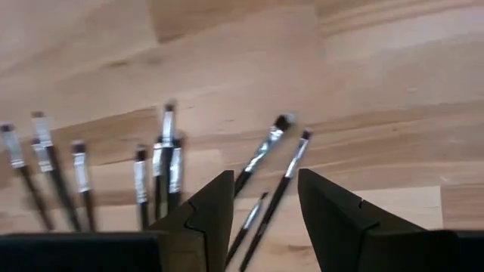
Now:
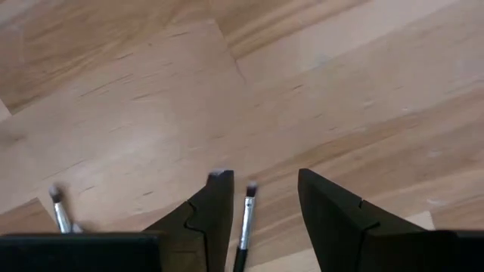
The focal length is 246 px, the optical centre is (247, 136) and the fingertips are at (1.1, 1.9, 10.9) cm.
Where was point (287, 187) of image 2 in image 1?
[336, 139]
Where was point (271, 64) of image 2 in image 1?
[347, 45]
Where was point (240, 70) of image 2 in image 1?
[323, 46]
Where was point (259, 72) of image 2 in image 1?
[337, 49]
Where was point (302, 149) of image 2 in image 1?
[353, 112]
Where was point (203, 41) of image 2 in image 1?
[303, 20]
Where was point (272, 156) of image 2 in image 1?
[329, 112]
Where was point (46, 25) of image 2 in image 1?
out of view
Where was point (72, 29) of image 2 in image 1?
out of view
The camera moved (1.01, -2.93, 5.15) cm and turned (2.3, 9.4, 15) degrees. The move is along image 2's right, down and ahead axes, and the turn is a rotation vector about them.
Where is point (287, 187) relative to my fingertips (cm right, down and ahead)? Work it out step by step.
In image 1: (336, 139)
Lens distortion: small
Corrected for the turn = (336, 139) rotated by (-2.3, -9.4, -15) degrees = (292, 131)
Disparity in y = 131 - 187 = -56 px
Pixels from centre = 131 - 136 = -5 px
Depth = (focal length × move down - pixels from centre × move ahead) / disparity = (246 × (-2.93) - (-5) × 5.15) / (-56) = (-720.78 - (-25.75)) / (-56) = -695.03 / (-56) = 12.4 cm
Right of the camera = (x - centre x) × depth / focal length = (287 - 247) × 12.4 / 246 = 2.0 cm
Down from the camera = (y - centre y) × depth / focal length = (187 - 136) × 12.4 / 246 = 2.6 cm
From the fingertips = (right, down, depth) - fingertips = (2.0, 2.6, 12.4) - (1.1, 1.9, 10.9) = (0.9, 0.7, 1.5) cm
Is that point where the fingertips would close? maybe
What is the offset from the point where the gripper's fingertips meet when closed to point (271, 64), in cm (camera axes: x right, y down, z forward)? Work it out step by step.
In image 1: (347, 45)
Lens distortion: small
Corrected for the turn = (347, 45) rotated by (-2.3, -9.4, -15) degrees = (278, 43)
Disparity in y = 43 - 64 = -21 px
Pixels from centre = 43 - 136 = -93 px
Depth = (focal length × move down - pixels from centre × move ahead) / disparity = (246 × (-2.93) - (-93) × 5.15) / (-21) = (-720.78 - (-478.95)) / (-21) = -241.83 / (-21) = 11.5 cm
Right of the camera = (x - centre x) × depth / focal length = (271 - 247) × 11.5 / 246 = 1.1 cm
Down from the camera = (y - centre y) × depth / focal length = (64 - 136) × 11.5 / 246 = -3.4 cm
From the fingertips = (right, down, depth) - fingertips = (1.1, -3.4, 11.5) - (1.1, 1.9, 10.9) = (0.0, -5.3, 0.6) cm
Is that point where the fingertips would close? no
